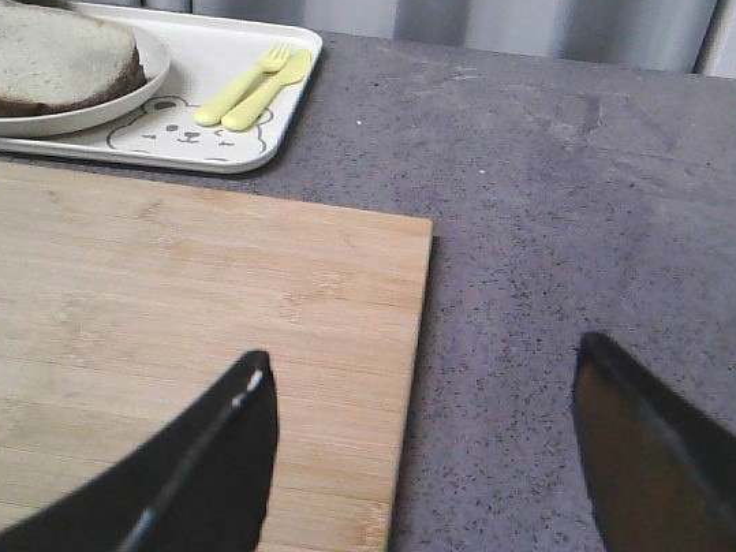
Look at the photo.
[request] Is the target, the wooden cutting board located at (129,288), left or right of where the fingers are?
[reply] Left
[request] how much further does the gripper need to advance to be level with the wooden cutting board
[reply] 8.8 in
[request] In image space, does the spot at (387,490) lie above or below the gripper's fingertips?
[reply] Below
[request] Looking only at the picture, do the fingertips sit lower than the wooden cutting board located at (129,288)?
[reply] Yes
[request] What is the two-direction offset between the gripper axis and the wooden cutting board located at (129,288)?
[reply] Left: 6.2 in, then down: 3.8 in
